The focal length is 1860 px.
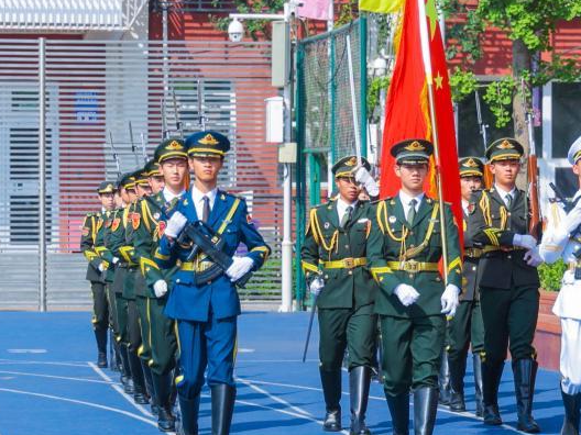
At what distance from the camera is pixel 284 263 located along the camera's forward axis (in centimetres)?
3005

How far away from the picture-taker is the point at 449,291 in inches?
431

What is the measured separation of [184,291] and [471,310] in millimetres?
3688

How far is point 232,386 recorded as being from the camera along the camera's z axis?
11045 millimetres

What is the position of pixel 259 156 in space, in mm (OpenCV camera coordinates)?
(-525, -1025, 31241)

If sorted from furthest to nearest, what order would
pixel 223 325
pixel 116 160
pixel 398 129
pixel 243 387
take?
pixel 116 160
pixel 243 387
pixel 398 129
pixel 223 325

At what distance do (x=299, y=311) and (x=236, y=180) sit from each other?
2.68 meters

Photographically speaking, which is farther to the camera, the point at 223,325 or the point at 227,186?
the point at 227,186

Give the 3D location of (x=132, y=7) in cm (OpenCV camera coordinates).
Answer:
(-305, -408, 3611)

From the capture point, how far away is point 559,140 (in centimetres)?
3920

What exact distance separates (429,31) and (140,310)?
3120mm

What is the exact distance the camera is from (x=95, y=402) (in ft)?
50.8

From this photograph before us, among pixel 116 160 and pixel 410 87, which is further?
pixel 116 160

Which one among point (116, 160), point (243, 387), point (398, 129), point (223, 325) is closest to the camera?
point (223, 325)

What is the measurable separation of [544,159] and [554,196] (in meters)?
27.4

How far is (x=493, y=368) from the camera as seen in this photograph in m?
13.3

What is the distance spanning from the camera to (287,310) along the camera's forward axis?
1197 inches

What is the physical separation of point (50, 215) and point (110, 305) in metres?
14.1

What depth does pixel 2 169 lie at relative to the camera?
103 ft

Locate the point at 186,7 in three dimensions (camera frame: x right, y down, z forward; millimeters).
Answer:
(-2127, -4316, 38201)

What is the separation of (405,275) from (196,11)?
90.0ft

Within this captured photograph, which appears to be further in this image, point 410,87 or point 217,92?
point 217,92

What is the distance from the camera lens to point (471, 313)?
14248mm
